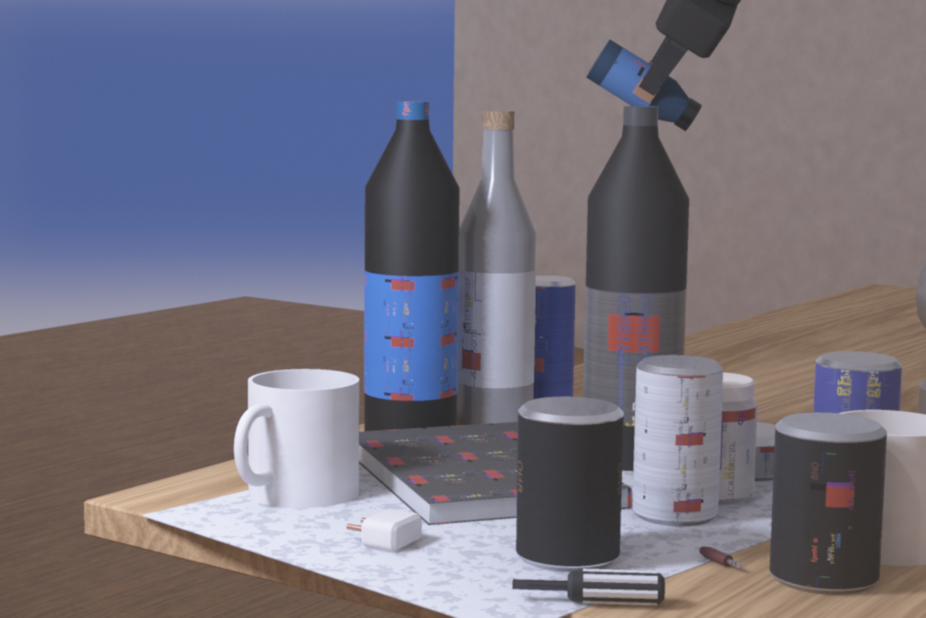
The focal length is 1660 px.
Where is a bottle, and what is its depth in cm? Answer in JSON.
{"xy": [411, 281], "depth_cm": 150.6}
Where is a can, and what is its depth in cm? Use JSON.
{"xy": [827, 502], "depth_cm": 109.6}
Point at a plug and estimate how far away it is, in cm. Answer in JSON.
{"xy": [389, 530], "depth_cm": 118.4}
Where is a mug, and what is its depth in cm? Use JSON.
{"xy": [300, 438], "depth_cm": 129.4}
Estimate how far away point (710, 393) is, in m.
1.251
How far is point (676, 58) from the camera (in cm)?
152.8
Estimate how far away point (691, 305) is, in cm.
593.0
